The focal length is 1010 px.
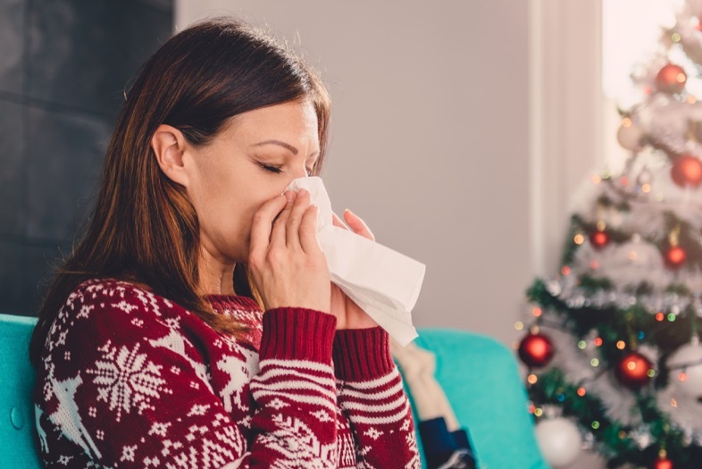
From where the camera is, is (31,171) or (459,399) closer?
(459,399)

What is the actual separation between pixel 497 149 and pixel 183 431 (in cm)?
274

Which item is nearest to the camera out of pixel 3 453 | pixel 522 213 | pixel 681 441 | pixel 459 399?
pixel 3 453

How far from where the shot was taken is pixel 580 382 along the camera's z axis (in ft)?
9.53

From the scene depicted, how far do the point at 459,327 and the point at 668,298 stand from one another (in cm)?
93

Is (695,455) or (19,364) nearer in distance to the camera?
(19,364)

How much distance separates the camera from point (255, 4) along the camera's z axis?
3.91m

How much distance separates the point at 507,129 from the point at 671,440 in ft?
4.13

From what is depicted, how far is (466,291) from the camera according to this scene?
358 cm

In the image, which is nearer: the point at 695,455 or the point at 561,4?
the point at 695,455

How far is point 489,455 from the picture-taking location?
1.87 metres

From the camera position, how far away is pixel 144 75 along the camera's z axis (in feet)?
4.21

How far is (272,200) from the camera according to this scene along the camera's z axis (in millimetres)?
1235

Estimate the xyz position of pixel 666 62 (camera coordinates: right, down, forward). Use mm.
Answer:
(952, -519, 3083)

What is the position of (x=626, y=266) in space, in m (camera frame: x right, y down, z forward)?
(0.79, 0.09, 2.91)

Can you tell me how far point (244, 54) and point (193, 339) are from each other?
1.21 feet

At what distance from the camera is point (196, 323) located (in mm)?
1093

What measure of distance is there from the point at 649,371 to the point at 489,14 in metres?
1.46

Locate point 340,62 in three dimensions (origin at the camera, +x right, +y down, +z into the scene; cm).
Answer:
(-4, -64, 380)

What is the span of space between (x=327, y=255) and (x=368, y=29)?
8.69 feet

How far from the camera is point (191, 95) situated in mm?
1231

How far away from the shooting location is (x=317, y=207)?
4.02 ft

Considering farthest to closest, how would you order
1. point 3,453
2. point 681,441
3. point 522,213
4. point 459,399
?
point 522,213 → point 681,441 → point 459,399 → point 3,453
